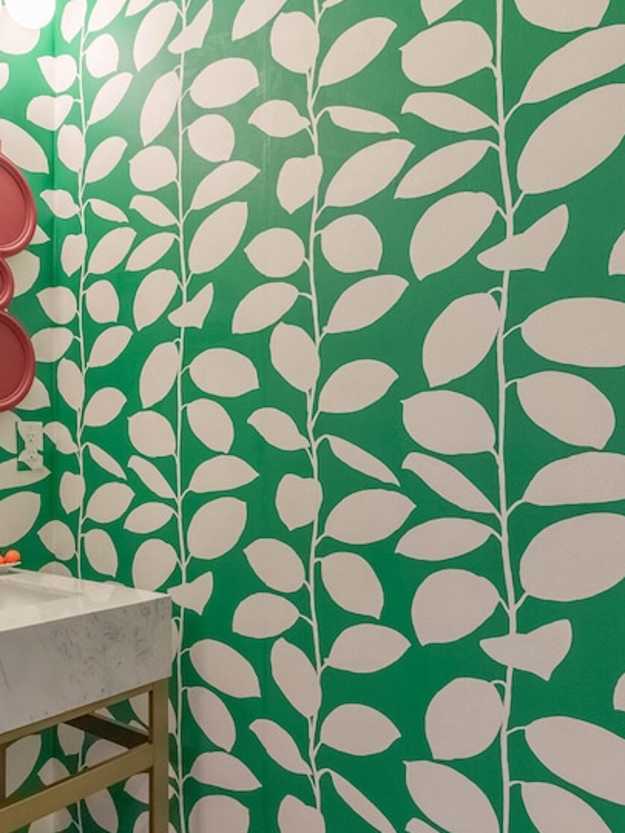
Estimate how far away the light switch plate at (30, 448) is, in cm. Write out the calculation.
Edges: (29, 421), (30, 471)
Real size ≈ 12.6 cm
Size in the image = √((30 - 29)² + (471 - 421)²) = 50 px
Focal length ≈ 720 px
Distance from the camera = focal length · real size / size in the image = 720 · 12.6 / 50 = 181.4 cm
